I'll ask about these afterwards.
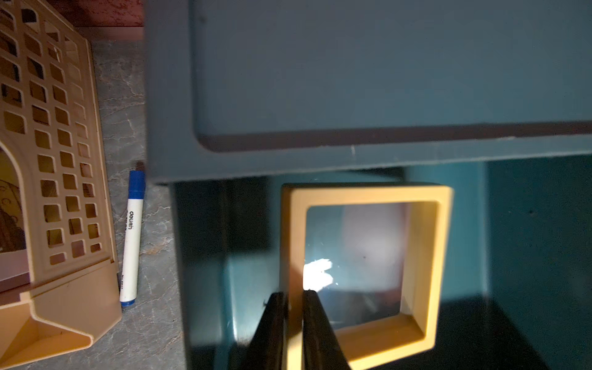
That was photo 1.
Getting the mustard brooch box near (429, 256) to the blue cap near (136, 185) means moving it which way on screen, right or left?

left

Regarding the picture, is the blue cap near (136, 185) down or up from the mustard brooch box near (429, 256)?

up

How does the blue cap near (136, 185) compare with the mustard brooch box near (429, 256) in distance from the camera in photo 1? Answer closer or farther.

farther

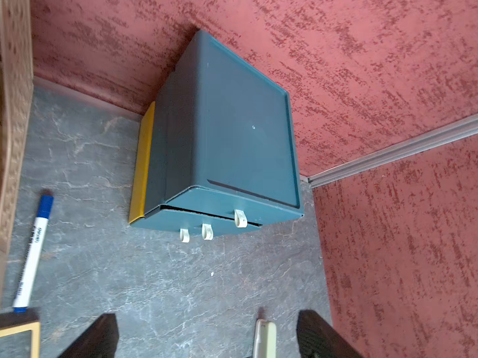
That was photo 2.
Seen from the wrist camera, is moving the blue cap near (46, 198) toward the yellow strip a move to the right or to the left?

right

